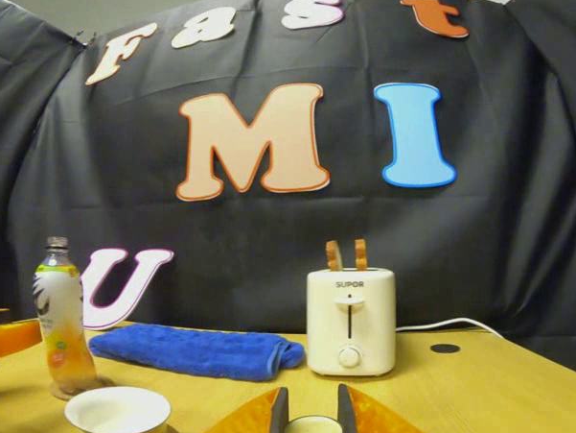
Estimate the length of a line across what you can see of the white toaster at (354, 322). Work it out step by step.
Actual size ≈ 13.1 cm
Edge pixels: (307, 322), (395, 322)
Size in the image = 395 - 307 = 88 px
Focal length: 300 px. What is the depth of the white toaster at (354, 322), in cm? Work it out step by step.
Depth = focal length · actual size / size in the image = 300 · 13.1 / 88 = 44.7 cm
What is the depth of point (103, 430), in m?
0.164
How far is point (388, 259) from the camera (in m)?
0.702
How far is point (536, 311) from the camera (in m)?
0.615
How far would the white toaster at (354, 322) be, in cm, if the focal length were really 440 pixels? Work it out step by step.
Depth = focal length · actual size / size in the image = 440 · 13.1 / 88 = 65.5 cm
